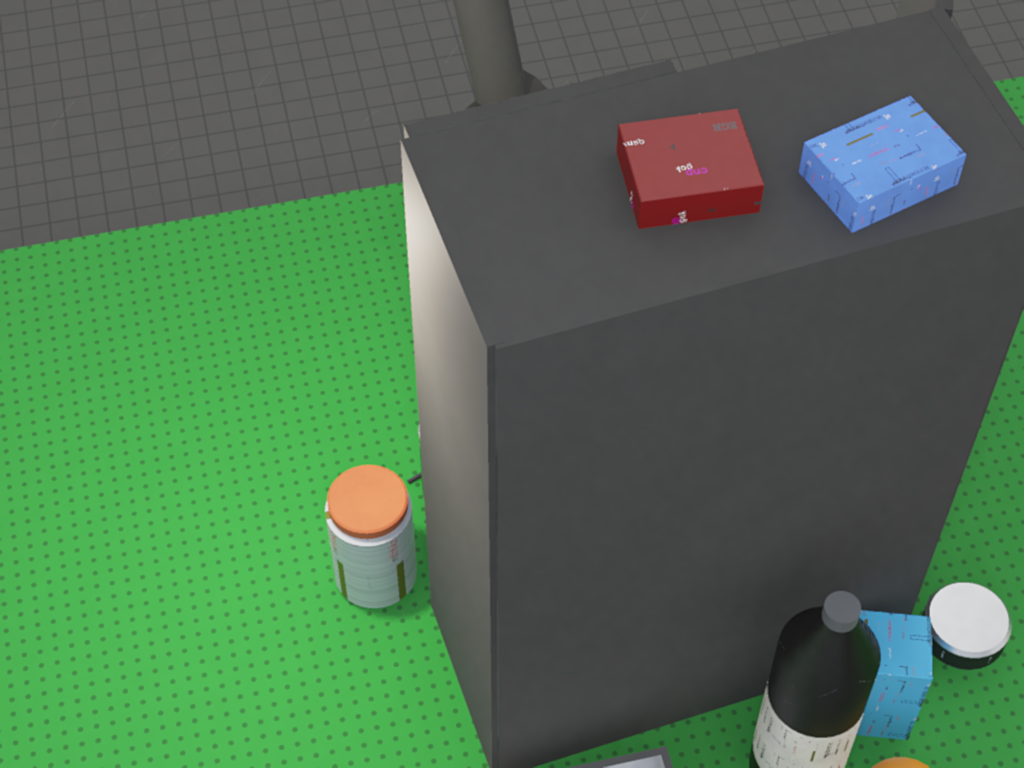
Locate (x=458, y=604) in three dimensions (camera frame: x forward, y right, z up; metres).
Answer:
(1.684, -0.048, -0.199)

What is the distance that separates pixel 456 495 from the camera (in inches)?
59.91

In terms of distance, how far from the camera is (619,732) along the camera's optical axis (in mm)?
1785

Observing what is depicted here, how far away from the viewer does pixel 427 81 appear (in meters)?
3.435

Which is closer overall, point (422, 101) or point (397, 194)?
point (397, 194)

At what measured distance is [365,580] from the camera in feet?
6.006

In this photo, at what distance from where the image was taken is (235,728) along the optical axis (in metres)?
1.805

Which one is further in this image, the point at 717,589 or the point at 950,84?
the point at 717,589

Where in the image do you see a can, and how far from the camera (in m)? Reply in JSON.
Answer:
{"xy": [967, 625], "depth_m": 1.833}

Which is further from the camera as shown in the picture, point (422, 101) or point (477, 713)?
point (422, 101)

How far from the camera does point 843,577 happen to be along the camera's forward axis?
65.99 inches

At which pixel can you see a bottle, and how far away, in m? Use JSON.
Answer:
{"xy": [817, 687], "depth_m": 1.568}

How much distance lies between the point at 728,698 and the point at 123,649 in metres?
0.598

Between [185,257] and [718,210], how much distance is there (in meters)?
1.010

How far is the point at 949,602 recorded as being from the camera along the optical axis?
1848mm

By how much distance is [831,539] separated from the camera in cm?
160.7

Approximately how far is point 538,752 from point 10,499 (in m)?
0.626

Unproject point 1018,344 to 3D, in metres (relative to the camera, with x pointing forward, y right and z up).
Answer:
(2.078, 0.563, 0.044)

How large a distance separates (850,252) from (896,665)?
0.566 metres
